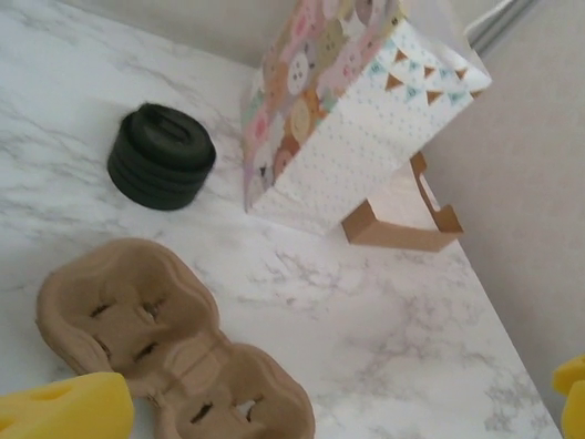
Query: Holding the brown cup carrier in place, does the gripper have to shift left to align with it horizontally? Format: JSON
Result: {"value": true}
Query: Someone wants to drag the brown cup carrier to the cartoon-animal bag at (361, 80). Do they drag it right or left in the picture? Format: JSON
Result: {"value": "right"}
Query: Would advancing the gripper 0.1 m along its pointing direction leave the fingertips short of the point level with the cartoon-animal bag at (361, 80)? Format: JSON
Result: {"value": true}
